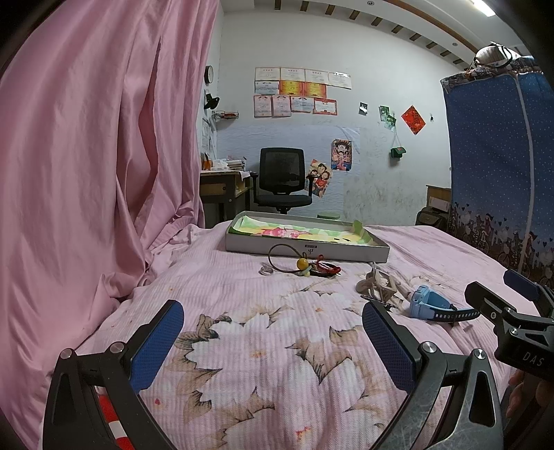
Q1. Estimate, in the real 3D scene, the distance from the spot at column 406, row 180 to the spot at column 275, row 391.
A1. Approx. 289.2 cm.

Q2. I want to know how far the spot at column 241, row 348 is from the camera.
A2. Approx. 16.9 cm.

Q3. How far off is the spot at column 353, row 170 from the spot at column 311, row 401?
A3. Approx. 250.8 cm.

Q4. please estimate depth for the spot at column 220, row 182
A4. Approx. 115.6 cm.

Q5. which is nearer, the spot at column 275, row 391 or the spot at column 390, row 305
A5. The spot at column 275, row 391.

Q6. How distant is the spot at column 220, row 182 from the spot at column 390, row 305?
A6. Approx. 109.8 cm.

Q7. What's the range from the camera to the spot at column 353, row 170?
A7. Approx. 226.8 cm.

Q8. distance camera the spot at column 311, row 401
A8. Approx. 12.3 cm.

